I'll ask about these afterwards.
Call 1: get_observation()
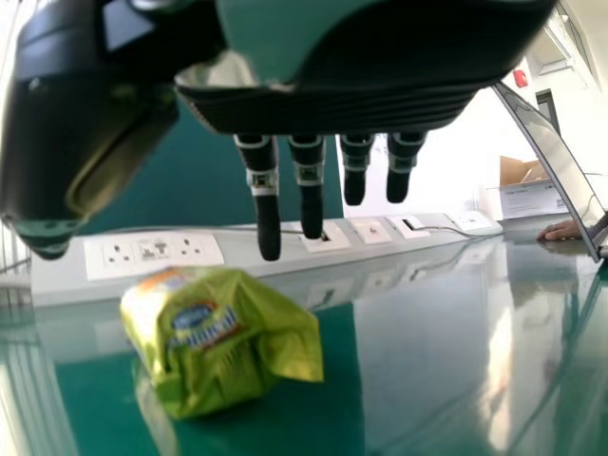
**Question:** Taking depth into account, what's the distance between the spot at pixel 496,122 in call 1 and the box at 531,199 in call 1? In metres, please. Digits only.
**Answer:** 0.50

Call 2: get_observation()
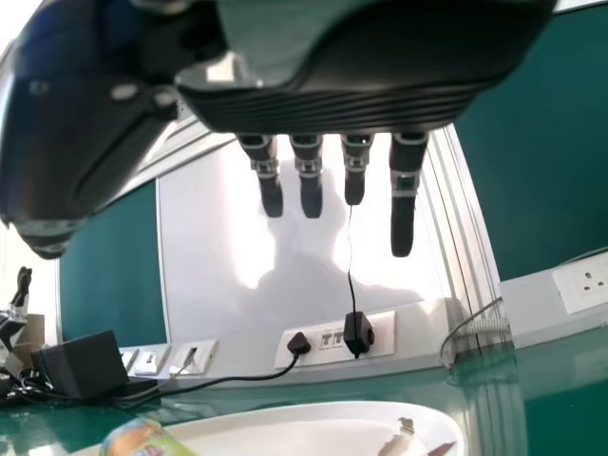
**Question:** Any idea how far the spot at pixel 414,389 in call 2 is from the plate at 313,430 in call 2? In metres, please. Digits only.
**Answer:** 0.16

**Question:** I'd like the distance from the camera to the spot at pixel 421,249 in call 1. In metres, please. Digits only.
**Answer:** 0.83

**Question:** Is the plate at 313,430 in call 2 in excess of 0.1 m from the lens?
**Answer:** yep

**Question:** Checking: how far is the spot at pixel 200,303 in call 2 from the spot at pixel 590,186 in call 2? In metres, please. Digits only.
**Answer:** 0.83

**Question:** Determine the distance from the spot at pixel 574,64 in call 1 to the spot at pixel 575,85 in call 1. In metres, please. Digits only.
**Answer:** 0.19

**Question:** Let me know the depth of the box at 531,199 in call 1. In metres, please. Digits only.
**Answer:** 1.04

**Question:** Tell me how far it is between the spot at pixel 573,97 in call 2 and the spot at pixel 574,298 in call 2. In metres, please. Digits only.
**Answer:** 0.37

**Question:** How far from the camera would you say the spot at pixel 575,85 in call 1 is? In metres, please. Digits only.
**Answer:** 2.52

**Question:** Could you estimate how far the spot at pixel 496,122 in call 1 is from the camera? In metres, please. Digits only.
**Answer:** 1.38

